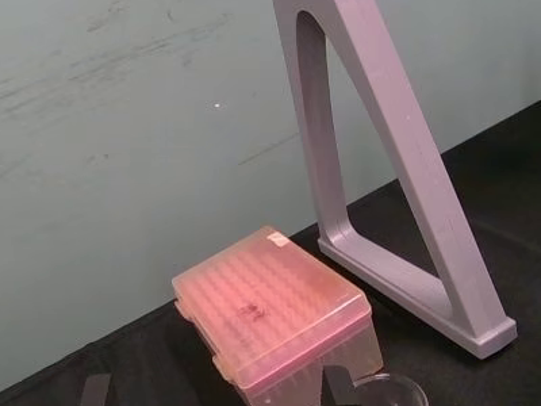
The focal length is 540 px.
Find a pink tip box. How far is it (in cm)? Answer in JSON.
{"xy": [276, 322], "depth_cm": 27.8}
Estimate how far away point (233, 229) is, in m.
0.759
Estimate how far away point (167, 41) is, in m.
0.663
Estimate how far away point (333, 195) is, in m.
0.368
